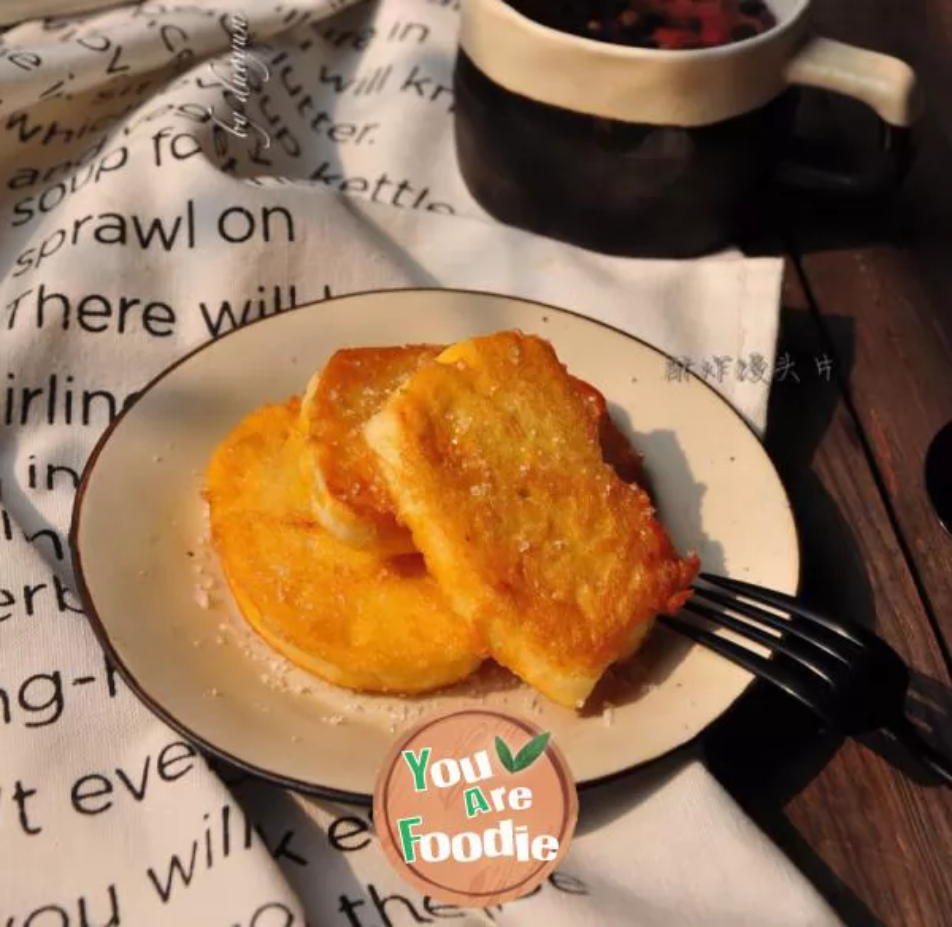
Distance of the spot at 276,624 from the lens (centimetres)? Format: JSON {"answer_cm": 42.2}
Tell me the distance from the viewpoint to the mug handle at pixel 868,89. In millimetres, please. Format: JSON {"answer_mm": 545}
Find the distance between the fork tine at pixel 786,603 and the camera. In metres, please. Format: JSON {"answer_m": 0.430}
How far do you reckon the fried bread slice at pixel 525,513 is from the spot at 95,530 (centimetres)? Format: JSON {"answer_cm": 11.7}
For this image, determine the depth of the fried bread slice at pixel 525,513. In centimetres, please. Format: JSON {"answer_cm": 42.2}
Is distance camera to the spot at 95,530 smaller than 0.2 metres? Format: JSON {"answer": false}
